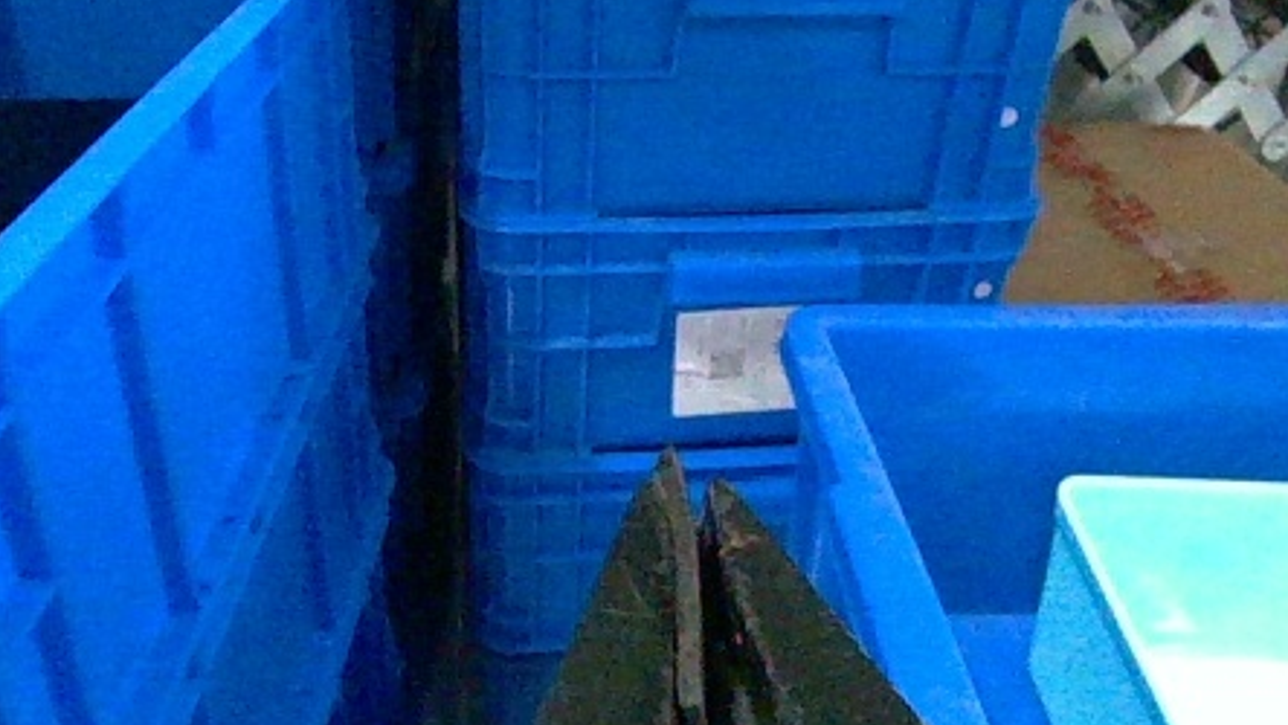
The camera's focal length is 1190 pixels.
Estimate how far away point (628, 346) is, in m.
0.646
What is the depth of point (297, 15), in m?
0.429
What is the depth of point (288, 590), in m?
0.491
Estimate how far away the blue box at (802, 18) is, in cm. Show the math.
True size ~ 30.0 cm
Opposite edges: (460, 5), (1060, 28)
Size in pixels = sqrt((1060 - 460)**2 + (28 - 5)**2) = 600 px
Distance from the camera = focal length * true size / size in pixels = 1190 * 30.0 / 600 = 59.5 cm
